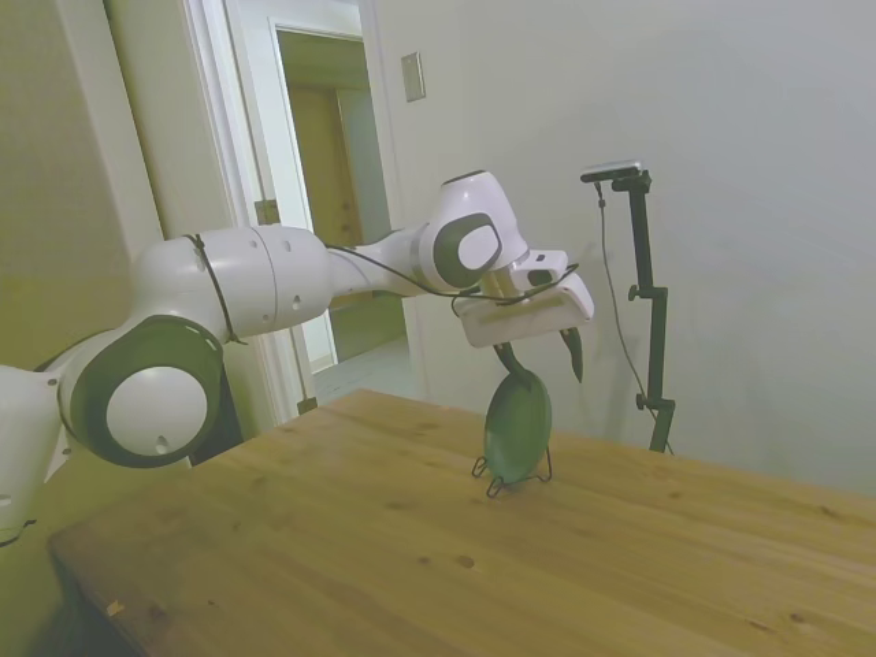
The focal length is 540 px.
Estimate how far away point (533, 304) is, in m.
0.773
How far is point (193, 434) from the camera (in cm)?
42.4
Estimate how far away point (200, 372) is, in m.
0.426
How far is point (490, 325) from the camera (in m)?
0.814
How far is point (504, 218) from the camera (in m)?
0.716
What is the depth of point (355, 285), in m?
0.700
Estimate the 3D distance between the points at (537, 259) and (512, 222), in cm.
6.4
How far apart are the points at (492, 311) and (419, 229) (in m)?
0.182
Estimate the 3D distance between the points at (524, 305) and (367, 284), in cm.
23.0
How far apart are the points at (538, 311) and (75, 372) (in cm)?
55.7
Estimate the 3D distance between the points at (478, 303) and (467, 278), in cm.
13.9
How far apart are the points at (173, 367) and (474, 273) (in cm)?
37.0
